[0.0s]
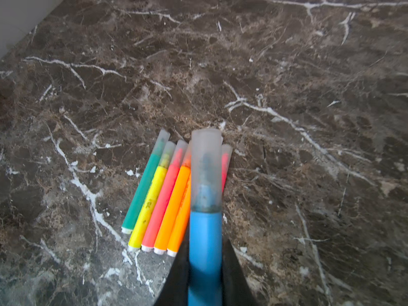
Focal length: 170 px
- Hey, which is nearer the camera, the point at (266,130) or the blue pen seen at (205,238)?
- The blue pen seen at (205,238).
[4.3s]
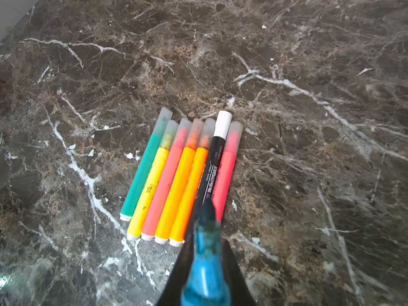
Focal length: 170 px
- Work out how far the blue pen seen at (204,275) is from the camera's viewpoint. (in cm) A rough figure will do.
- 7 centimeters.
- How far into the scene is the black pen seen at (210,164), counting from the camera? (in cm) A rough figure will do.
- 19 centimeters.
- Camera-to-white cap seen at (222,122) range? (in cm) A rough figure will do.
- 20 centimeters.
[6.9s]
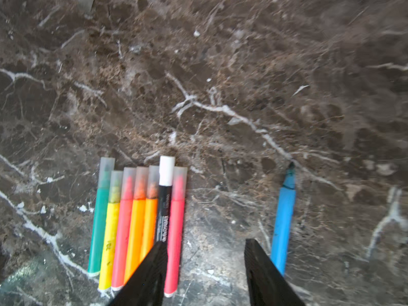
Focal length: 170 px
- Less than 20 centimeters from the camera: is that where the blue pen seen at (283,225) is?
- Yes.
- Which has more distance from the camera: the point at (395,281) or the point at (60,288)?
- The point at (60,288).
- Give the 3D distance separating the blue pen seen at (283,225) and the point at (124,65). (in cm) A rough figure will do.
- 26 centimeters.
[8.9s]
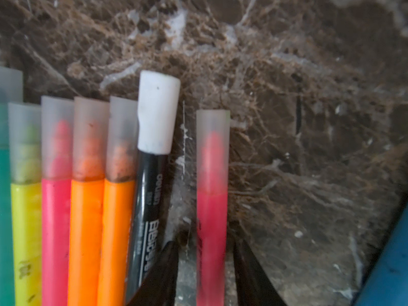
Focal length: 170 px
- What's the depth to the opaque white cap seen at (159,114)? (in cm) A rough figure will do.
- 7 centimeters.
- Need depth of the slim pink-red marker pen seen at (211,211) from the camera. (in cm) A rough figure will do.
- 8 centimeters.
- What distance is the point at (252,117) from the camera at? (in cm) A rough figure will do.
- 8 centimeters.
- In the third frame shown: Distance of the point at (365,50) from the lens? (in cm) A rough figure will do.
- 18 centimeters.
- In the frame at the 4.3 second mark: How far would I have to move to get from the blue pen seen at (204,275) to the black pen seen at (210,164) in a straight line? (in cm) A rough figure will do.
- 12 centimeters.
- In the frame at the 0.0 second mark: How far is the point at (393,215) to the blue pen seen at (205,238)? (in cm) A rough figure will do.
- 22 centimeters.
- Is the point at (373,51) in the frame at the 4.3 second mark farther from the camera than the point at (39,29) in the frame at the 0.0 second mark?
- No.
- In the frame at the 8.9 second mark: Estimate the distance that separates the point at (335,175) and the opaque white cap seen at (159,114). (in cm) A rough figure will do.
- 9 centimeters.
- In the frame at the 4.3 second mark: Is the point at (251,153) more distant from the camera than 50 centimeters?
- No.
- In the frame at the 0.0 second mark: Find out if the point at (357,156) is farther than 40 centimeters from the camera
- No.
